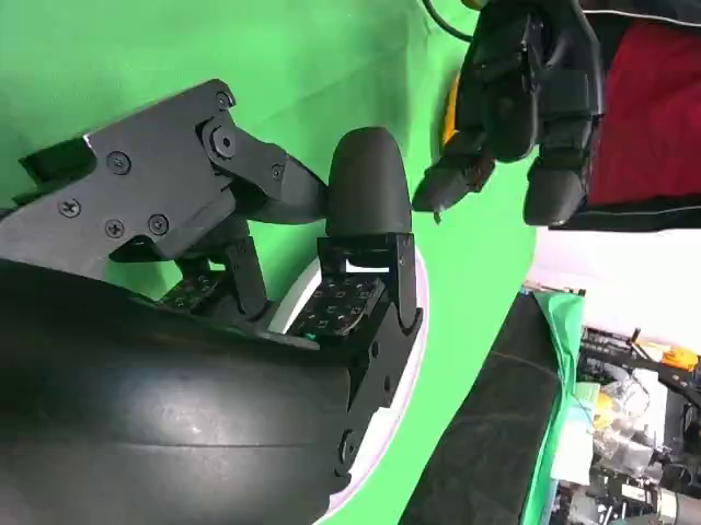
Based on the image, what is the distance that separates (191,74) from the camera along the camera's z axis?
0.575ft

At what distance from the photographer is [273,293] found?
234mm

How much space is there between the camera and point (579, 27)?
0.219 metres

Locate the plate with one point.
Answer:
[385,415]

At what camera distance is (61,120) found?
0.140 m

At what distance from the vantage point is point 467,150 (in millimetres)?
259

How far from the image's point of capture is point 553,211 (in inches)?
9.00
